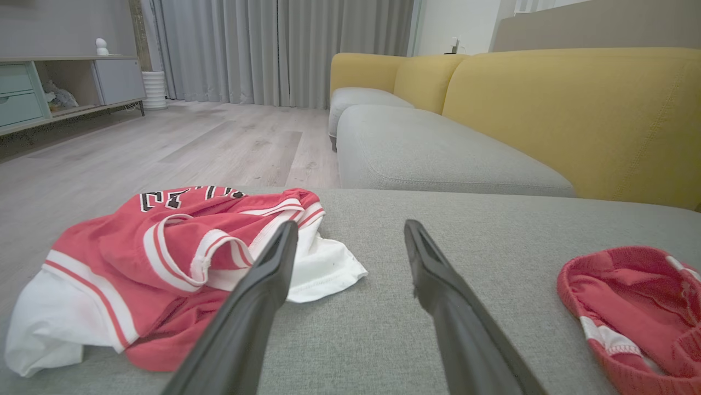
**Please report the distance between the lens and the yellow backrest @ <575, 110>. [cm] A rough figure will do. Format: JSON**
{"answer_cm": 73}

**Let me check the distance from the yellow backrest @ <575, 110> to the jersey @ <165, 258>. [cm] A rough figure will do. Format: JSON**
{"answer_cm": 99}

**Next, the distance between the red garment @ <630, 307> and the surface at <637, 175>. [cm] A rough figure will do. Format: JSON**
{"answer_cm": 64}

